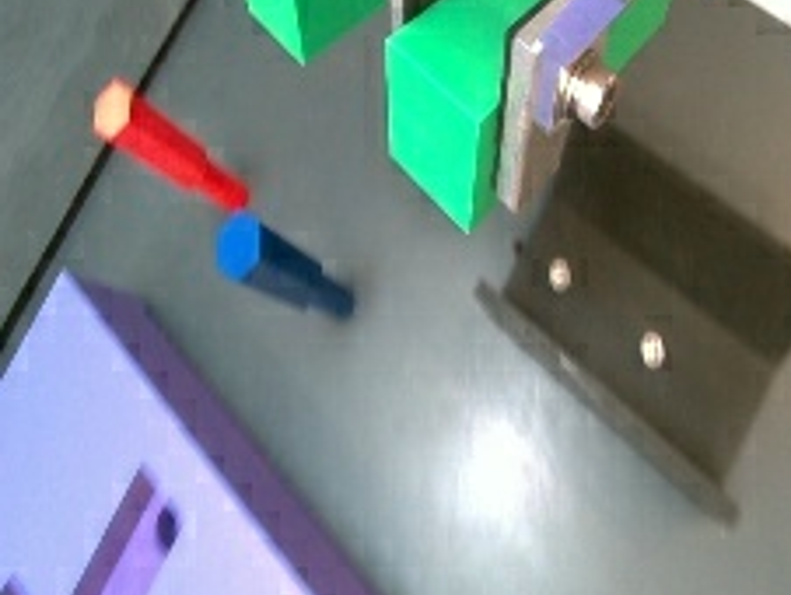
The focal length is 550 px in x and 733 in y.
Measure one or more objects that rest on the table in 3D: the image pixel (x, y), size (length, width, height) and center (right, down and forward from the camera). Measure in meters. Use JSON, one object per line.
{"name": "blue plastic peg", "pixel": [250, 253], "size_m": [0.022, 0.021, 0.100], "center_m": [-0.046, -0.014, 0.270]}
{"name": "red plastic peg", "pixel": [124, 120], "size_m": [0.021, 0.021, 0.100], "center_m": [-0.114, -0.065, 0.303]}

